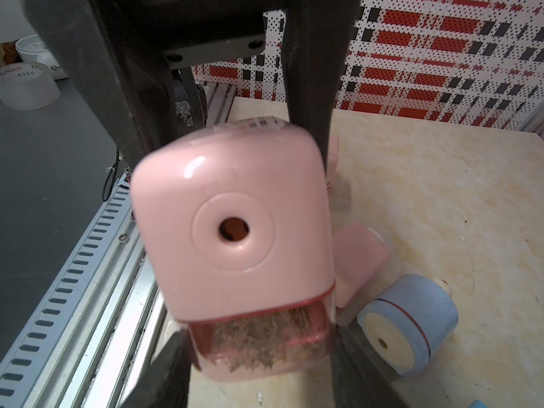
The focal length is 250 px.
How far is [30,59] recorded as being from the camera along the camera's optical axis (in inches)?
20.47

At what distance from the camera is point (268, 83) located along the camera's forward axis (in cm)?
61.6

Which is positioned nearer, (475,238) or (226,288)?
(226,288)

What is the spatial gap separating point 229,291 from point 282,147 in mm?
42

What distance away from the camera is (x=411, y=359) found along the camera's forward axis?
0.669 ft

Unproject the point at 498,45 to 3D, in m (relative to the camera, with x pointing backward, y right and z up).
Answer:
(-0.549, 0.464, 0.304)

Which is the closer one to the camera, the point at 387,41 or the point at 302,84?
the point at 302,84

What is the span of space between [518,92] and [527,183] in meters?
0.25

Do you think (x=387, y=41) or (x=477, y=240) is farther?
(x=387, y=41)

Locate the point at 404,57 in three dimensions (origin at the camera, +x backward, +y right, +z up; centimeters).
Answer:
(-56.9, 28.6, 29.6)

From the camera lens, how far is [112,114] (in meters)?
0.08

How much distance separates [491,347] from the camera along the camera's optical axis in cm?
29.5

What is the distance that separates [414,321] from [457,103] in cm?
62.5

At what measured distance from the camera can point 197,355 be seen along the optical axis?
8.3 cm

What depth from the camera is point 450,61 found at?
0.57m

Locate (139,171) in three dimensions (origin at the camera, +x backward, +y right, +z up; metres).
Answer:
(-0.067, -0.036, 0.008)

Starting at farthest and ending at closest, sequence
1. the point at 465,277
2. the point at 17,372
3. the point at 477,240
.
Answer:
the point at 477,240
the point at 465,277
the point at 17,372

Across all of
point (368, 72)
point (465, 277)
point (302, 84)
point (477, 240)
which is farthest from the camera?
point (368, 72)

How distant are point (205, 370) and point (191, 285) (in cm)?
3.2

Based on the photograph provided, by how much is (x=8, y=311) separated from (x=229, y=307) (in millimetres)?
331

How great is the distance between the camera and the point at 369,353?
24.9cm

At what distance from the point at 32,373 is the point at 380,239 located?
14.21 inches

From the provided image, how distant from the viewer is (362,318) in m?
0.23
